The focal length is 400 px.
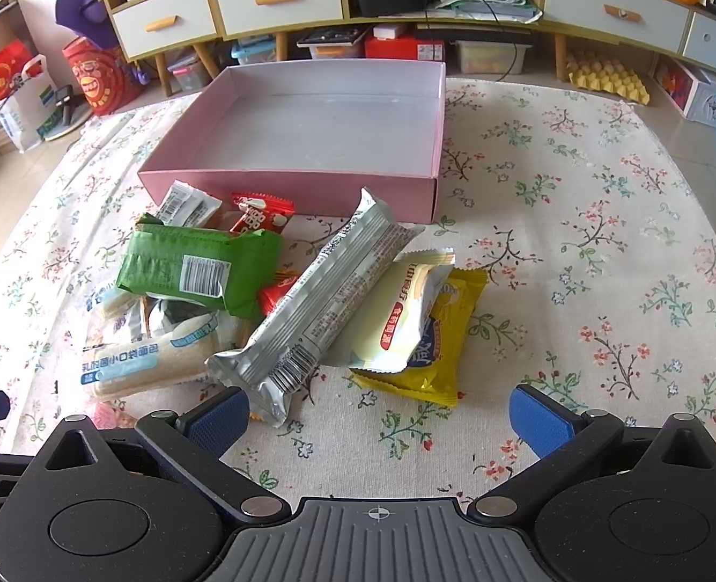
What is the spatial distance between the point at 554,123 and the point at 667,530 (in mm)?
409

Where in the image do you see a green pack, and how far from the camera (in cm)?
[197, 266], 21.7 cm

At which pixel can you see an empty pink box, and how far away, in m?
(294,186), 0.272 m

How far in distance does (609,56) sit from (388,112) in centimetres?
119.5

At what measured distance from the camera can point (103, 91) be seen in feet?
3.752

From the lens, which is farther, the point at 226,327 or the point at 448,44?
the point at 448,44

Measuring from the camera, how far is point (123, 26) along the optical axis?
0.905m

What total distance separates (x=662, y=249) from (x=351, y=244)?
24.8 cm

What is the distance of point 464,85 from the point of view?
40.4 cm

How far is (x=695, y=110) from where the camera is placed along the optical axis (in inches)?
32.60

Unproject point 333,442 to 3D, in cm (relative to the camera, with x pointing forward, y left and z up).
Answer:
(20.6, 1.4, -8.2)

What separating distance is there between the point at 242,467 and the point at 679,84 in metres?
1.493

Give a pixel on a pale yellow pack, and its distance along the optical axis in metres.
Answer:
[406, 314], 0.202 metres

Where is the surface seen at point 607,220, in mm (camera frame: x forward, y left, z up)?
(273, -199, 57)

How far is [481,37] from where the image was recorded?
896 mm

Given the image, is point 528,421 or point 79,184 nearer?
point 528,421

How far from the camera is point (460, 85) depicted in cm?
40.5

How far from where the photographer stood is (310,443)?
0.680 feet

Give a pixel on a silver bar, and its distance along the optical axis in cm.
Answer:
[320,309], 19.7 cm

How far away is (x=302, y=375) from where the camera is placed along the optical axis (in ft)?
0.629

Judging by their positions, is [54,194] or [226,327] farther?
[54,194]
